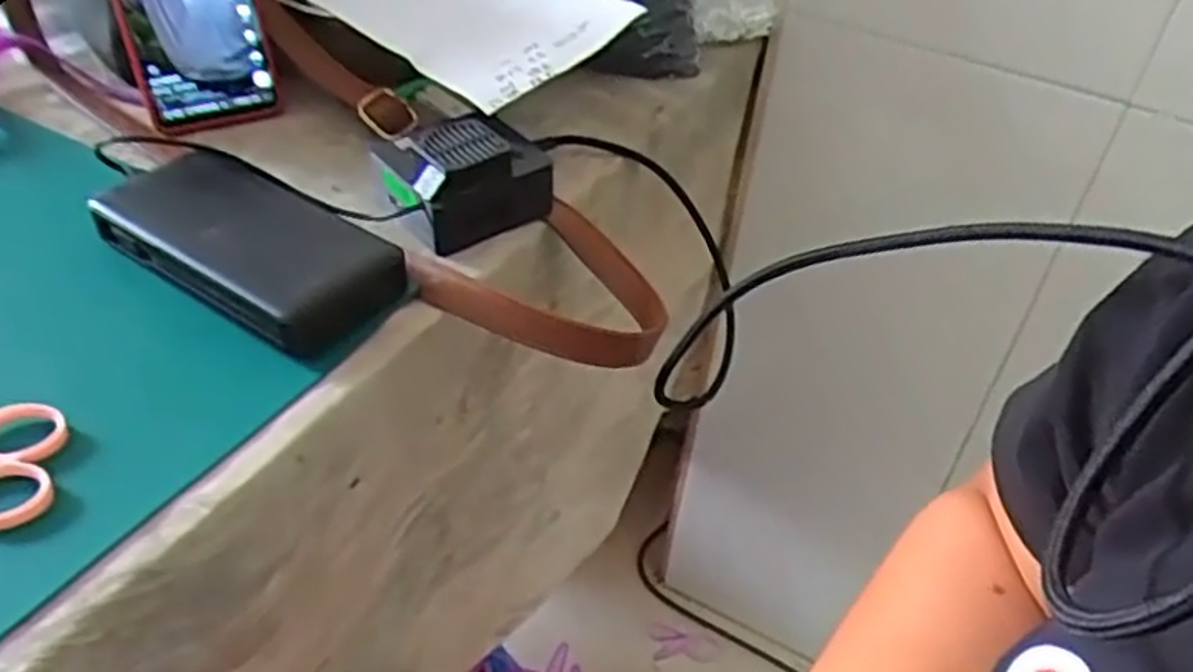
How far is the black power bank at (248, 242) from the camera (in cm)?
44.2
